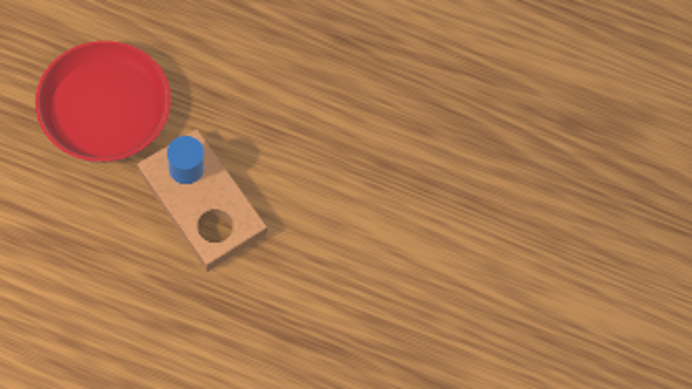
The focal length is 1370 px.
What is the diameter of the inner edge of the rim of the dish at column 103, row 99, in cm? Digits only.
6.9
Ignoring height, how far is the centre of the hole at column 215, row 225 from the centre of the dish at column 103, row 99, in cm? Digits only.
9.4
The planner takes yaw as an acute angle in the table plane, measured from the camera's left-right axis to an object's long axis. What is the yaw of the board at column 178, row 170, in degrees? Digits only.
55
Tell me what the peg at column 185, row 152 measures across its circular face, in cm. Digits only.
1.9
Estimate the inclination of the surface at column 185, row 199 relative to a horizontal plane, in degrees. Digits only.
0
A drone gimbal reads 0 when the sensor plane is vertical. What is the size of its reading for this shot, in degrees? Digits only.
68
